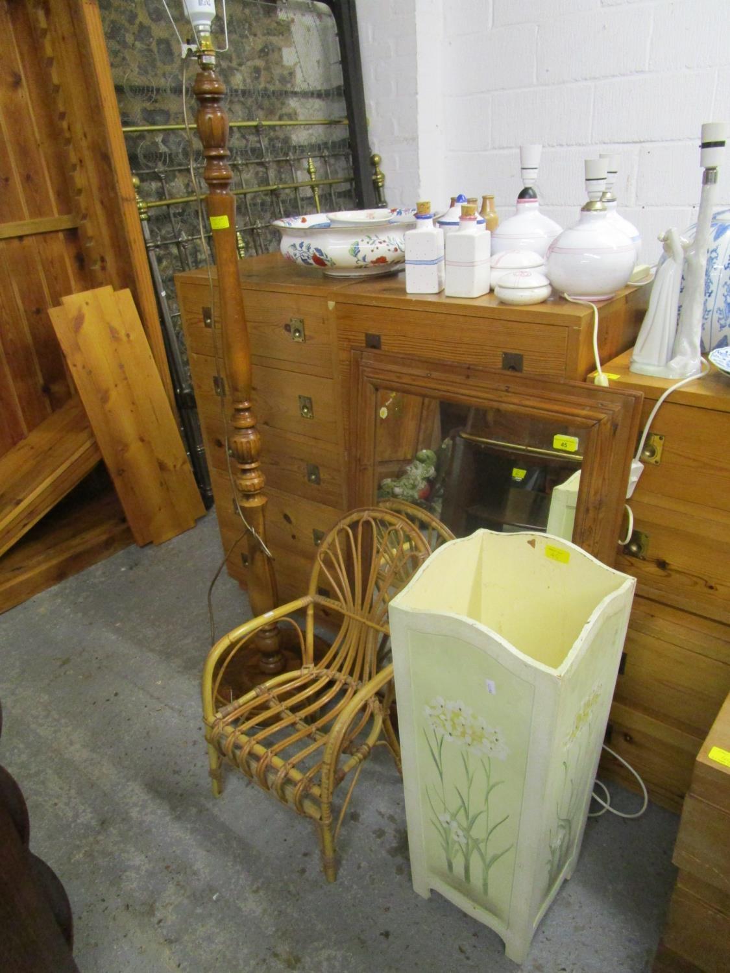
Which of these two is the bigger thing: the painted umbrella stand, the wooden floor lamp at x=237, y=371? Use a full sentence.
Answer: Between the wooden floor lamp at x=237, y=371 and the painted umbrella stand, the bigger item is the wooden floor lamp.
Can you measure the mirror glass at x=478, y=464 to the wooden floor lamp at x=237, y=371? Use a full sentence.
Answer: As the crow flies, the mirror glass at x=478, y=464 to the wooden floor lamp at x=237, y=371 is 1.8 ft.
